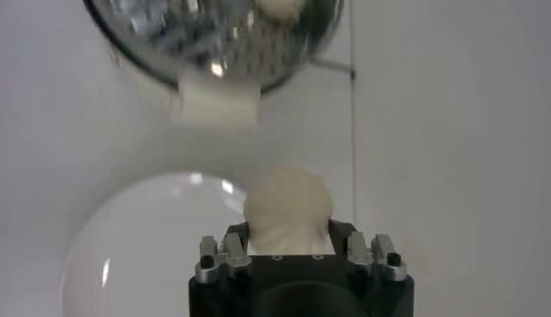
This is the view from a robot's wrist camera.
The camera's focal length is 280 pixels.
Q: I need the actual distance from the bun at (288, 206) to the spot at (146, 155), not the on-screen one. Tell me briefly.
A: A string stretched from the bun at (288, 206) to the spot at (146, 155) would measure 0.302 metres.
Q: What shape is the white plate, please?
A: It appears round.
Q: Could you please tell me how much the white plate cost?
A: Sorry, I can't tell its price.
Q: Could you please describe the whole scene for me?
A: A black gripper is holding a pale, rounded object that looks like a bun, above a white surface. A shiny white plate lies at the lower left, and a metal container with holes, with another pale item inside, is partly visible at the top. The picture is somewhat blurry.
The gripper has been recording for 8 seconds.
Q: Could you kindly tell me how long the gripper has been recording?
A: The gripper has been recording for 8 seconds.
